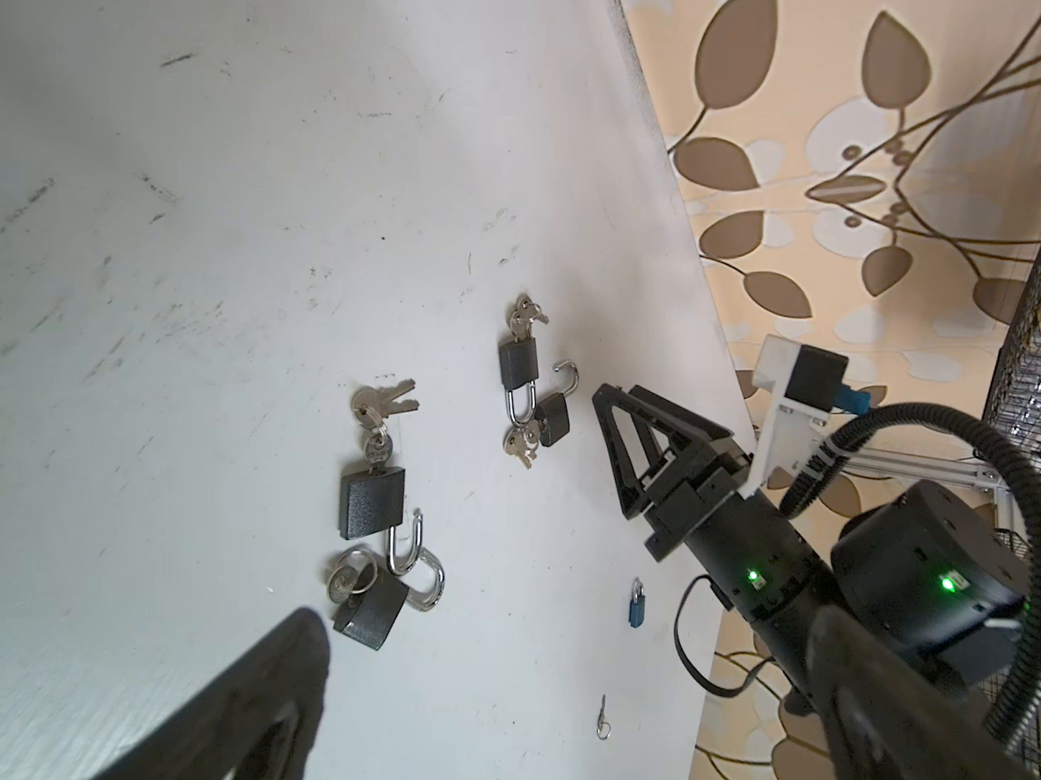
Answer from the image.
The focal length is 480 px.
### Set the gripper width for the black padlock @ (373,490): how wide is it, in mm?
About 31 millimeters, judging by the image.

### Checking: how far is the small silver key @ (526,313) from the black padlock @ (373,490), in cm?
Estimated: 15.6 centimeters.

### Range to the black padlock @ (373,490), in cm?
About 24.2 centimeters.

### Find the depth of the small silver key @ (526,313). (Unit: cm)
Somewhere near 34.7 centimeters.

